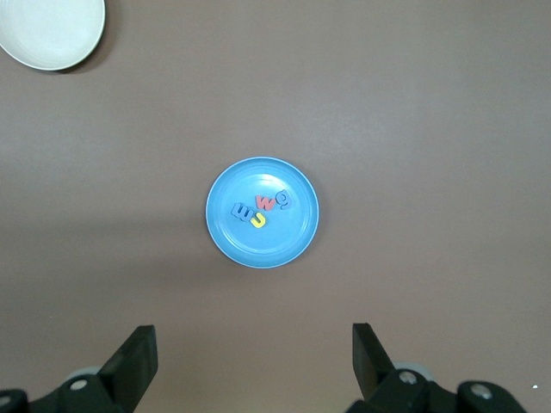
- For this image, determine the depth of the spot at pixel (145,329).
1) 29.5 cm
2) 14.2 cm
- 2
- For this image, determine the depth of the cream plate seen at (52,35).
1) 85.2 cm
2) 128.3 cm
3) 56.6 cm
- 3
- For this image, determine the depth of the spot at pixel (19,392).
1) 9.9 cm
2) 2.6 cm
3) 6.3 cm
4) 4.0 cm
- 1
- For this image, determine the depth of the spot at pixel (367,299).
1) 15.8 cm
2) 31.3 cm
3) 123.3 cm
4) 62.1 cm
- 4
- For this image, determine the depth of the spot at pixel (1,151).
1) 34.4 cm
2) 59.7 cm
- 2
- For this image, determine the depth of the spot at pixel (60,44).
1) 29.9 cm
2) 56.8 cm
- 2
